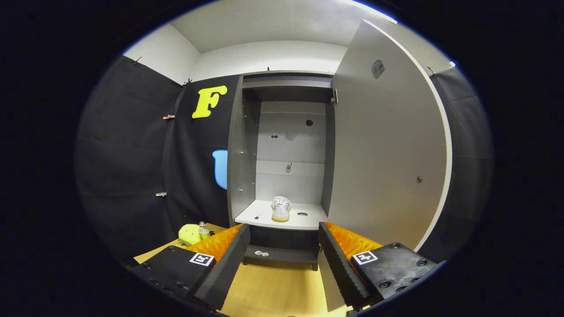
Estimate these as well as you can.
The camera's distance to pixel <188, 147> comes out to 845 millimetres.
The camera's distance to the yellow-green plush toy located at <189, 234> comes out to 538 millimetres.
The camera's distance to the shoe cabinet located at <282, 149> comes out to 731 millimetres.
